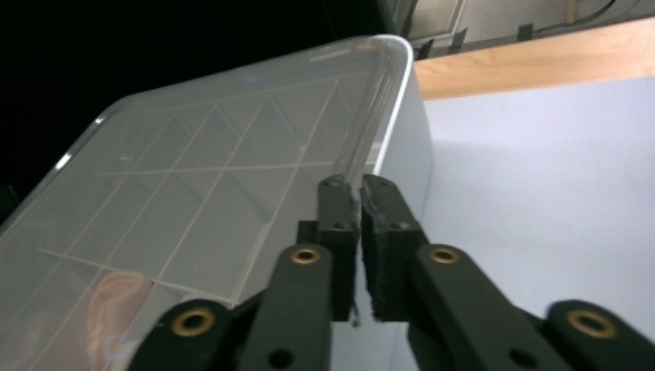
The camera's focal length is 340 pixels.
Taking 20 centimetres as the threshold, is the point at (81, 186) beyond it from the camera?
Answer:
Yes
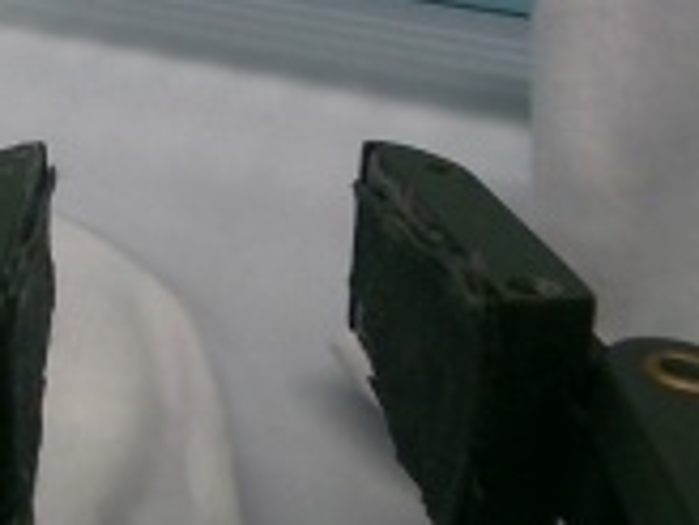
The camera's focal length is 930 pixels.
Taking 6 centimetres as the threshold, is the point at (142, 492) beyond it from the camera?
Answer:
Yes
